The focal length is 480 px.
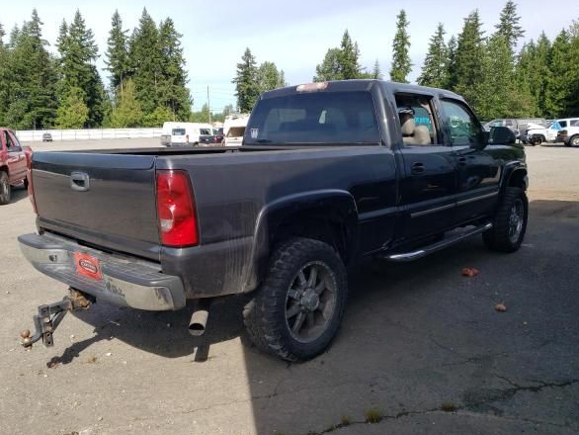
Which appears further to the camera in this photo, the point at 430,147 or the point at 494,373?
the point at 430,147

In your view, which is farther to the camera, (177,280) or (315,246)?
(315,246)

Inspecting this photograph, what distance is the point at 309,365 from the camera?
11.1 feet

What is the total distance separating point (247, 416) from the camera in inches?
111

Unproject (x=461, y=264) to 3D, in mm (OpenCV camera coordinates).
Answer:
(2041, 555, 5760)

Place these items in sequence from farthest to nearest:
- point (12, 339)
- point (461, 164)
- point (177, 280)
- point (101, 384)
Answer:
point (461, 164)
point (12, 339)
point (101, 384)
point (177, 280)

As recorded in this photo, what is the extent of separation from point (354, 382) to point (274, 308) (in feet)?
2.31

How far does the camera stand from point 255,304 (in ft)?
10.3

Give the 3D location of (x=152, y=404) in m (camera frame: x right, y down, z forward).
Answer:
(-0.83, 1.14, 2.96)

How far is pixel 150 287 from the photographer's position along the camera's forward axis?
8.60 feet

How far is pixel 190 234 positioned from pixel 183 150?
7.59 ft

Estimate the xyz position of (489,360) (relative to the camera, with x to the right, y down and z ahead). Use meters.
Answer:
(1.41, 1.00, 3.43)

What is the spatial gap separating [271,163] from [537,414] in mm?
2125

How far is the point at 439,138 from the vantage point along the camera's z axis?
472 centimetres

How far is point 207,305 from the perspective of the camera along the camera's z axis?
300cm

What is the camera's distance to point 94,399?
3010 millimetres

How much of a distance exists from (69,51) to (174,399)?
79638 mm

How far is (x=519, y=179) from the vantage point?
635 centimetres

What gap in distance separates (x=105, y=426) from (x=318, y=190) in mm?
1931

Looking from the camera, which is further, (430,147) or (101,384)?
(430,147)

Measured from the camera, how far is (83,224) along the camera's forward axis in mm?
3222

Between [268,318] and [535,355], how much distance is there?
1.96 metres

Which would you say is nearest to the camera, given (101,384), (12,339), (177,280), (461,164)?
(177,280)
